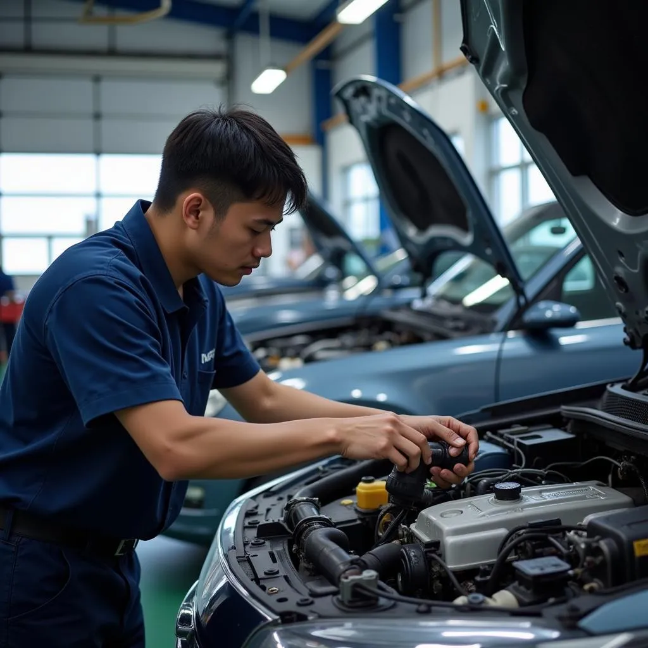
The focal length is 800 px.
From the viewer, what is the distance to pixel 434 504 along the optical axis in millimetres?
1923

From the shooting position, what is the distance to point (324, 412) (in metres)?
2.09

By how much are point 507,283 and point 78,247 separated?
2589 mm

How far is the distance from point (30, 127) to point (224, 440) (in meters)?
15.5

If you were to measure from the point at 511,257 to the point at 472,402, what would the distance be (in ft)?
2.09

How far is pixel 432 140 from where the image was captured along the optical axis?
3340mm

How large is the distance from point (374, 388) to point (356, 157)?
41.5ft

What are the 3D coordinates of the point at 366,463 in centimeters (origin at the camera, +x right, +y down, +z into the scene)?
(12, 39, 225)

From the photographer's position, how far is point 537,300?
3.47 m

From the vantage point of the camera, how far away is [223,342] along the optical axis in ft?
6.95

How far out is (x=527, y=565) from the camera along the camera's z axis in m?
1.43

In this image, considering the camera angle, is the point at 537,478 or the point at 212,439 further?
the point at 537,478

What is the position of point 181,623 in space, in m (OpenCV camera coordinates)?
(-0.34, 0.71, 1.88)

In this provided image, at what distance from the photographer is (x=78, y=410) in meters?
1.59

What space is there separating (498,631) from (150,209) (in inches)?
43.7

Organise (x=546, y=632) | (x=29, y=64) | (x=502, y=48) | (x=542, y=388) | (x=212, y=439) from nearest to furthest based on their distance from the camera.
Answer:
(x=546, y=632) < (x=212, y=439) < (x=502, y=48) < (x=542, y=388) < (x=29, y=64)

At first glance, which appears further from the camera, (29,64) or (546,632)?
(29,64)

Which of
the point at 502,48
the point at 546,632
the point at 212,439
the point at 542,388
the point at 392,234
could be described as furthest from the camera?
the point at 392,234

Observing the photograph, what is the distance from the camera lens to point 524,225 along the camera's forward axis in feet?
13.4

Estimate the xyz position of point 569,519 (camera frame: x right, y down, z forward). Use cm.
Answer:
(53, 42, 172)

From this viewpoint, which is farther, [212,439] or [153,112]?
[153,112]

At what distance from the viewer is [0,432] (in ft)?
5.64

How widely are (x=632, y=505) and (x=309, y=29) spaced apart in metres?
15.6
